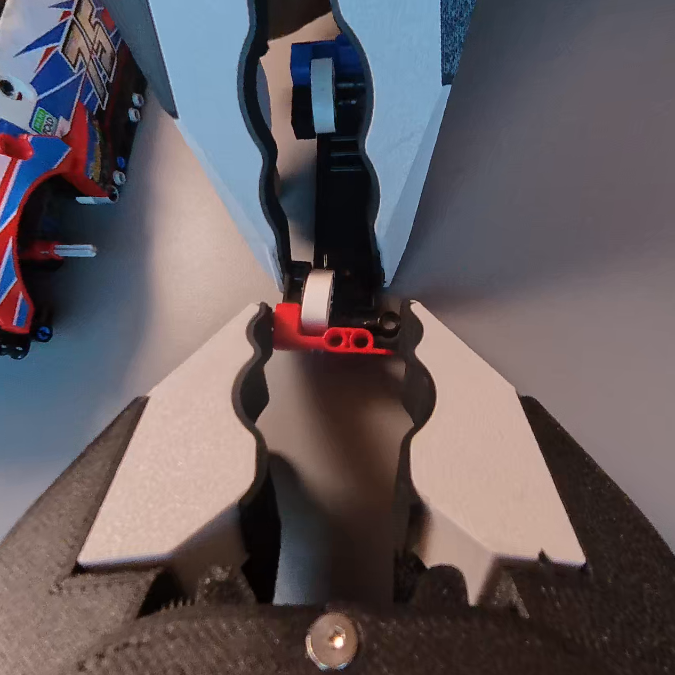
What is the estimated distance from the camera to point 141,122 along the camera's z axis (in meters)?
0.20

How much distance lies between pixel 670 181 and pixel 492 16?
10.1 centimetres

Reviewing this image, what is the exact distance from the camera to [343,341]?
0.439 ft

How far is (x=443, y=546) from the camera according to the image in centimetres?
6.7

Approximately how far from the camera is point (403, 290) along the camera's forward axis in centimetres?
15.9

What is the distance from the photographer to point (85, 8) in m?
0.18

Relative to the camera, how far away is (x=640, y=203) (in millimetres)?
154

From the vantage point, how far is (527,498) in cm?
7.1

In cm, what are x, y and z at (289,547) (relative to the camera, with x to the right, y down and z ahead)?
(-1.6, 7.0, 14.0)

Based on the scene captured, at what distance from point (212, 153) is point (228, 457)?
89mm

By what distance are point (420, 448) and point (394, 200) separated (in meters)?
0.08

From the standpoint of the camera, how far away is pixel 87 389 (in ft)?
0.55

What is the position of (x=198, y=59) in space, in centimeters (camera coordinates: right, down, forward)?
(-3.6, -7.1, 11.2)

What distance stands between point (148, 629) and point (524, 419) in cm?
7.3

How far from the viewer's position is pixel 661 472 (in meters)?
0.13

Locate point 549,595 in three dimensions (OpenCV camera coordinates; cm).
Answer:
(2.9, 3.5, 5.8)
